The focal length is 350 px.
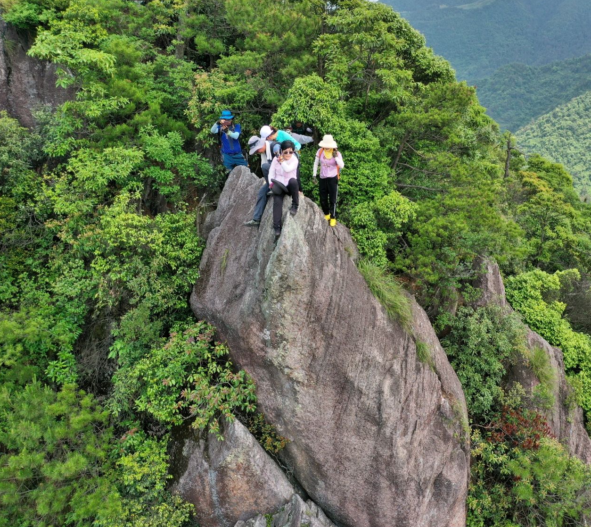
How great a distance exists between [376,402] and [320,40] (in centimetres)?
1291

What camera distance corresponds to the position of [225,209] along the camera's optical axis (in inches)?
481

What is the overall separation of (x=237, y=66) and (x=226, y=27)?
385 centimetres

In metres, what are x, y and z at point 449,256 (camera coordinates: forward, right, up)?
(12.90, 5.74, 0.24)

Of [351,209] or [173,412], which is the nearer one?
[173,412]

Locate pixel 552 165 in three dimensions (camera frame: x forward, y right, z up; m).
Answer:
(30.35, 22.40, 8.49)

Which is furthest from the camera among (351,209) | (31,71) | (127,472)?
(31,71)

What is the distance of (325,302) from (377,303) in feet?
6.41

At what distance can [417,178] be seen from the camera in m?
15.2

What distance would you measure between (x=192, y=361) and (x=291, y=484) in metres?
4.84

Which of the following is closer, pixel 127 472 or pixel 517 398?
pixel 127 472

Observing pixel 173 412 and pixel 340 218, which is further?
pixel 340 218

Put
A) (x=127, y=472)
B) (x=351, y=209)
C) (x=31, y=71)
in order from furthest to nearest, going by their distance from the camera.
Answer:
1. (x=31, y=71)
2. (x=351, y=209)
3. (x=127, y=472)

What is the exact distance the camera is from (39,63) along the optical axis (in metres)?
15.1

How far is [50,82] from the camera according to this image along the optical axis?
49.7 feet

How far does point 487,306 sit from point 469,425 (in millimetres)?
4717

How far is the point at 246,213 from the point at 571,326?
18.9 metres

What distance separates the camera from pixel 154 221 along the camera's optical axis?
39.3 feet

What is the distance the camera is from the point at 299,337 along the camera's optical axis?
945 centimetres

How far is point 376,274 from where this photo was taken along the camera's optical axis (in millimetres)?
11077

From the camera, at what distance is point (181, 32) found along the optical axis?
15737mm

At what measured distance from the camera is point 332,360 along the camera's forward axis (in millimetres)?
9760

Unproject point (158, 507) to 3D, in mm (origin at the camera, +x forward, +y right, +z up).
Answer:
(9706, -3890, -6947)
